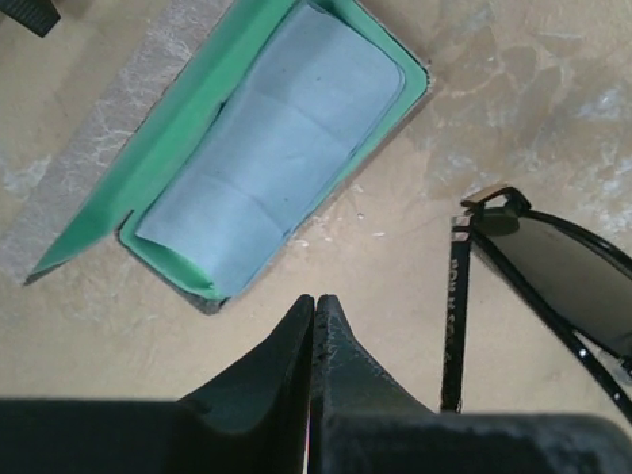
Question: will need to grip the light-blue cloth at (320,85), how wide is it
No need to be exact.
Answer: 2 inches.

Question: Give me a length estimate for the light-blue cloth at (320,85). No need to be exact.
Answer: 5 inches.

